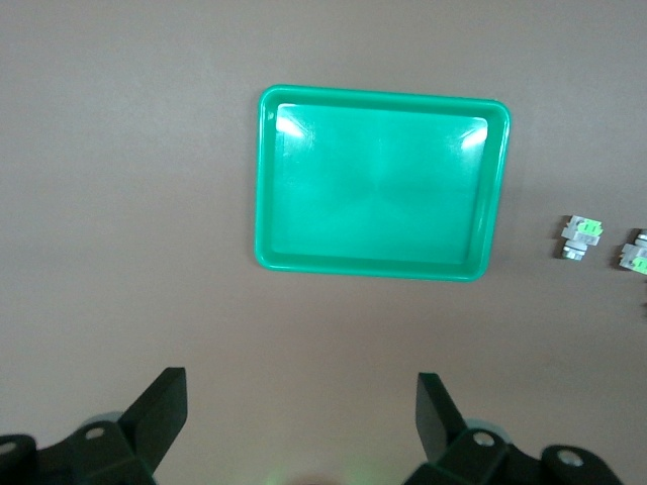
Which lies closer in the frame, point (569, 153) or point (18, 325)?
point (569, 153)

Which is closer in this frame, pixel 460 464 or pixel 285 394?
pixel 460 464

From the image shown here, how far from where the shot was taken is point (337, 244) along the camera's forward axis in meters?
0.580

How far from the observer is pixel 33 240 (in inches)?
22.50

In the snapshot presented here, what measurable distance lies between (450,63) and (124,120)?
1.475ft

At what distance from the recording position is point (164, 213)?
566 mm

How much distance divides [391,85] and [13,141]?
0.526 m

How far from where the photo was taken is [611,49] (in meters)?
0.522

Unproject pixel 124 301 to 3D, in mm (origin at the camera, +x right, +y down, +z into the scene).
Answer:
(-309, 84, 597)

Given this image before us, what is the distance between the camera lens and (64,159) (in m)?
0.545

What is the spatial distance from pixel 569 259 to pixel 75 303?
0.759 m

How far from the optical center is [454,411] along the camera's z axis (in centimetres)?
12.0

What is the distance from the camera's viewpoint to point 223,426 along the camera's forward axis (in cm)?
65.5

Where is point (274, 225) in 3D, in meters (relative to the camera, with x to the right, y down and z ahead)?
(-0.076, -0.031, 0.572)

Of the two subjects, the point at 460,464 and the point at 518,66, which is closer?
the point at 460,464

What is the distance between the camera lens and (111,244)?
57.5cm

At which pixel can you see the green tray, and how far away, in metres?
(379, 182), 0.559 metres

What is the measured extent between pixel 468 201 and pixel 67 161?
57.3cm
